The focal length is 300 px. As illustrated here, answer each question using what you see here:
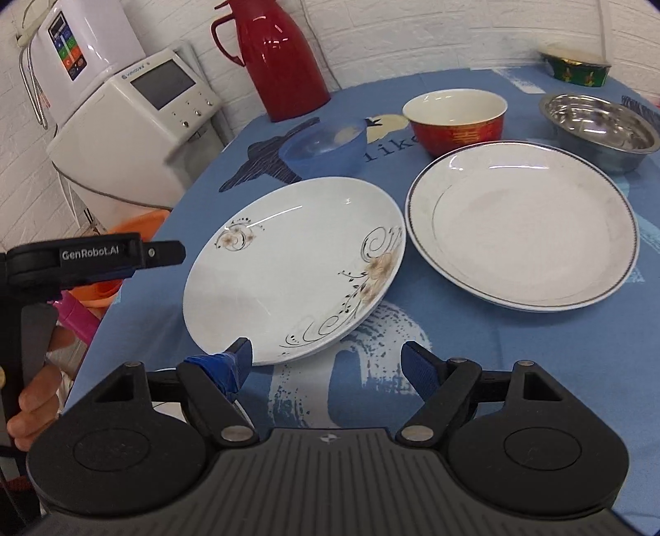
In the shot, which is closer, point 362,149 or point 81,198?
point 362,149

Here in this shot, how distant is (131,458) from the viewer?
4.1cm

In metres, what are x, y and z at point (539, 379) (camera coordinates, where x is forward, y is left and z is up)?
(0.072, -0.062, -0.032)

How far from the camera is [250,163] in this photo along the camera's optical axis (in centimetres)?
45.5

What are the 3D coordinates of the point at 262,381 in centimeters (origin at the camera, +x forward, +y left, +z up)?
(19.5, 4.5, -7.5)

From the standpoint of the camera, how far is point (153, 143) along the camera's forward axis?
0.516 m

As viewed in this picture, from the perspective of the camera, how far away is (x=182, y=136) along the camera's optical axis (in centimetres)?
53.3

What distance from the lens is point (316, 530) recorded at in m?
0.033

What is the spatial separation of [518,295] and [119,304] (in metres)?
0.420

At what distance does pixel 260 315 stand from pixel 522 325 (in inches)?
7.28

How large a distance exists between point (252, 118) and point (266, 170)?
1.288 feet

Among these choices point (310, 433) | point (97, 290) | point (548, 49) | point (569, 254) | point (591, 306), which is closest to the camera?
point (310, 433)

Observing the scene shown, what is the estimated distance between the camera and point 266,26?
44.2cm

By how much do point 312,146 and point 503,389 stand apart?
1.134 feet

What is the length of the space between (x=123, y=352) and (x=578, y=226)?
0.431 metres

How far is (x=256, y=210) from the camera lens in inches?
11.41

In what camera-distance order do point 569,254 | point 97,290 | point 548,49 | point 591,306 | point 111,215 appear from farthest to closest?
point 111,215 → point 97,290 → point 548,49 → point 569,254 → point 591,306

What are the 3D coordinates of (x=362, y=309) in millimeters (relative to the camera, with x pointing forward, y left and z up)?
(176, -19, -23)

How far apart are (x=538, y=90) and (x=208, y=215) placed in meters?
0.561

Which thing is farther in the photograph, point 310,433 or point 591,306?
point 591,306

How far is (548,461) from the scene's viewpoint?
1.52 inches

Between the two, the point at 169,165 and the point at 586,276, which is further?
the point at 169,165

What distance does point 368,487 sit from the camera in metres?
0.042
